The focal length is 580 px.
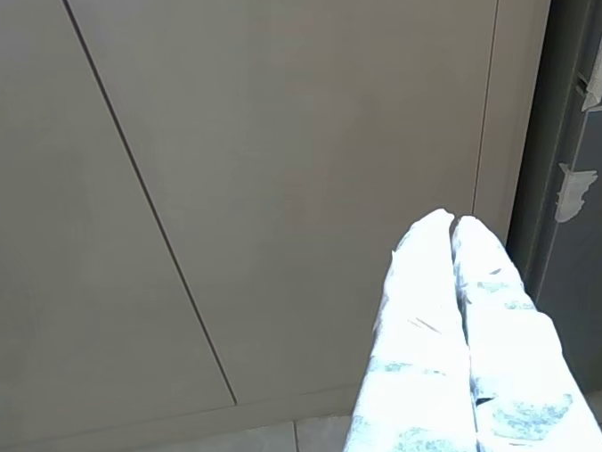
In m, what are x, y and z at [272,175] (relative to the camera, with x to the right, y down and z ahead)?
(-0.034, -0.066, 0.793)

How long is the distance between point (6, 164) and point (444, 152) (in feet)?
1.77

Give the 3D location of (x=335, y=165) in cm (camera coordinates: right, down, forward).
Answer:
(4.8, -8.1, 79.2)

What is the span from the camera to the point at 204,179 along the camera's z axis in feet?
2.58

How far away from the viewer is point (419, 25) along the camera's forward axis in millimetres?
667

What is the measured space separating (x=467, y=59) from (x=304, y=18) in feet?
0.68

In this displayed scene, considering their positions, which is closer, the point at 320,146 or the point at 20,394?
the point at 320,146

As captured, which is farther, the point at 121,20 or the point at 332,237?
the point at 332,237

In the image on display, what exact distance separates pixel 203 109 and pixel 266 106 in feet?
0.24

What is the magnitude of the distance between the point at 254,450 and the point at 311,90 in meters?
0.82

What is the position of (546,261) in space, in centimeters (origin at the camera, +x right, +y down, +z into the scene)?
(37.8, 5.4, 84.9)

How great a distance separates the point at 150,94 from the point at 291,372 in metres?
0.62

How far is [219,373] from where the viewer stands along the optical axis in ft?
3.61

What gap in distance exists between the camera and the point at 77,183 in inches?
30.33

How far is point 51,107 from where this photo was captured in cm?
69.7

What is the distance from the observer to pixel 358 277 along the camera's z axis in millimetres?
959

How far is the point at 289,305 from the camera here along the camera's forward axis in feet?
3.24

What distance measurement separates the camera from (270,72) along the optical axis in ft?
2.27

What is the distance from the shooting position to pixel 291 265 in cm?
91.9

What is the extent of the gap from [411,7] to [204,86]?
25.0 centimetres
